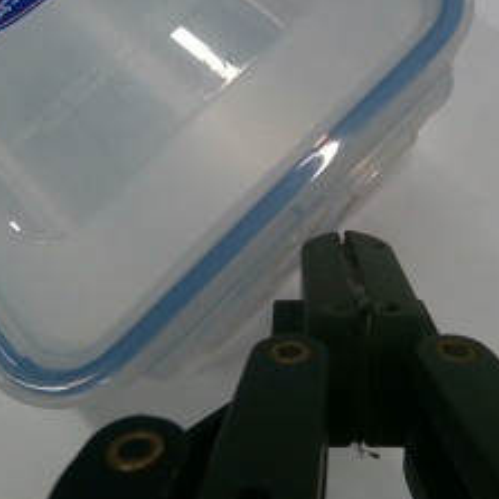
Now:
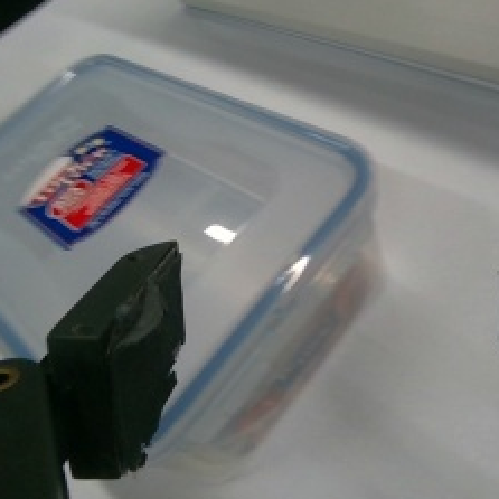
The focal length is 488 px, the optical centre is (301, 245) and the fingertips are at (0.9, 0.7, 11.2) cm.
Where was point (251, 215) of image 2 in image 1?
[264, 47]
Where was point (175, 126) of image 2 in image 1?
out of view
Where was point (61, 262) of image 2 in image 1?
out of view
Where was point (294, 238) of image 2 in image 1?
[329, 97]
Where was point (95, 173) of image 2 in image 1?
out of view
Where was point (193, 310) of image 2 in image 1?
[169, 180]
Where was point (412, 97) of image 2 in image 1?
out of view
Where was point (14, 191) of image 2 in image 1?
out of view
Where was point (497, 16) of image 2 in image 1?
out of view
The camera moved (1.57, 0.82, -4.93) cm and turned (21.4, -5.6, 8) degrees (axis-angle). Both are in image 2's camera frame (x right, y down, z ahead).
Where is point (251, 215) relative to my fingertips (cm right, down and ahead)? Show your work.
Match in image 1: (264, 47)
Lens distortion: small
Corrected for the turn = (264, 47) rotated by (-21.4, 5.6, -8) degrees = (300, 242)
Disparity in x = 300 − 251 = 49 px
Pixels from centre = 300 − 301 = -1 px
Depth = (focal length × move right − pixels from centre × move ahead) / disparity = (488 × 1.57 − (-1) × (-4.93)) / 49 = (766.16 − 4.93) / 49 = 761.23 / 49 = 15.5 cm
Right of the camera = (x − centre x) × depth / focal length = (251 − 301) × 15.5 / 488 = -1.6 cm
Down from the camera = (y − centre y) × depth / focal length = (215 − 245) × 15.5 / 488 = -1.0 cm
Offset = (right, down, depth) − fingertips = (-1.6, -1.0, 15.5) − (0.9, 0.7, 11.2) = (-2.5, -1.7, 4.3) cm
Between the fingers? no
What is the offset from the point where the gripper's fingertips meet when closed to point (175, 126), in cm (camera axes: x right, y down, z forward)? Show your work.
Match in image 1: out of view, so can't triangulate
Depth ≈ 19.0 cm
Right of the camera = (x − centre x) × depth / focal length = (175 − 301) × 19.0 / 488 = -4.9 cm
Down from the camera = (y − centre y) × depth / focal length = (126 − 245) × 19.0 / 488 = -4.6 cm
Offset = (right, down, depth) − fingertips = (-4.9, -4.6, 19.0) − (0.9, 0.7, 11.2) = (-5.8, -5.3, 7.8) cm
Between the fingers? no
